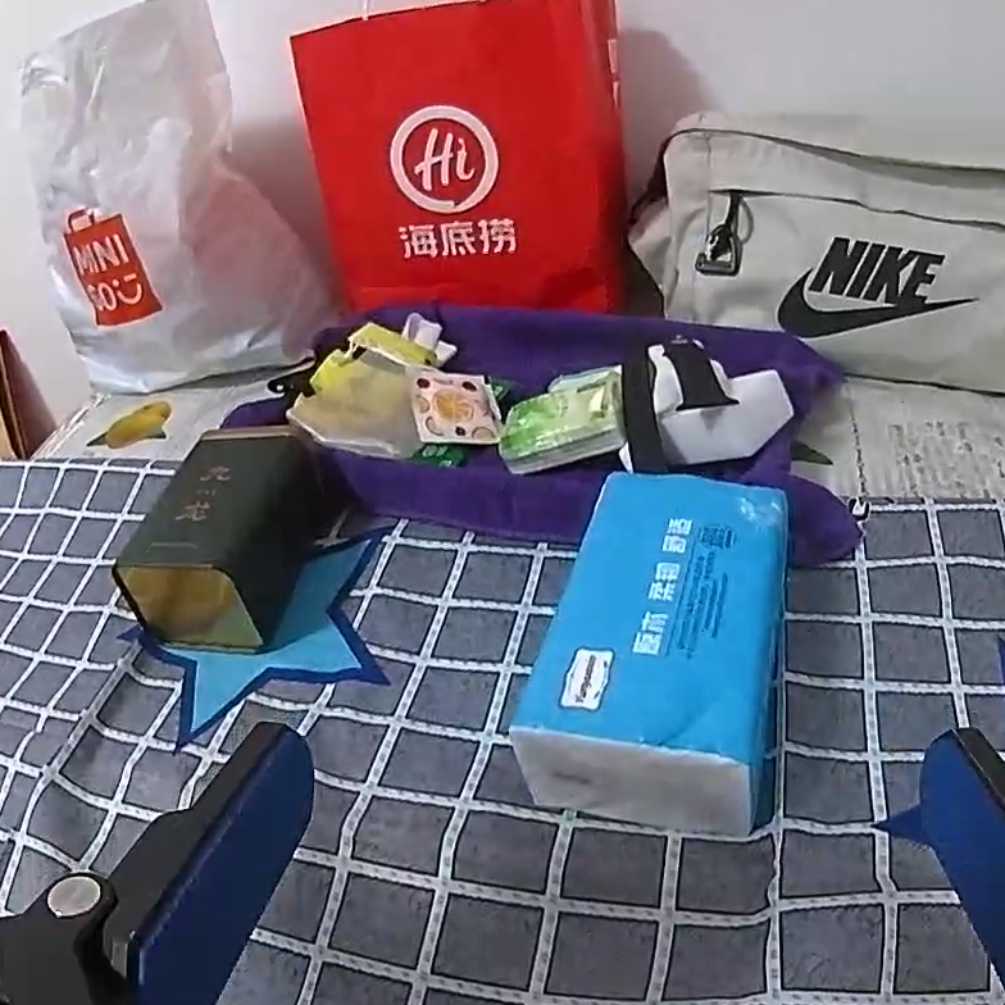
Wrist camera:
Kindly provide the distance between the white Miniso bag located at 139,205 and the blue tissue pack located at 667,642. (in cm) 50.6 centimeters
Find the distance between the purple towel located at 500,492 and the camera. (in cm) 42.3 centimeters
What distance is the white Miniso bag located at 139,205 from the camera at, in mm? 481 millimeters
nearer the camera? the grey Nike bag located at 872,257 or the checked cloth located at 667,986 The checked cloth
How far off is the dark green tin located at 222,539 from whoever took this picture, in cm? 35.6 centimeters
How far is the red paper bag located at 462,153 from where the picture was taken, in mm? 532 millimeters
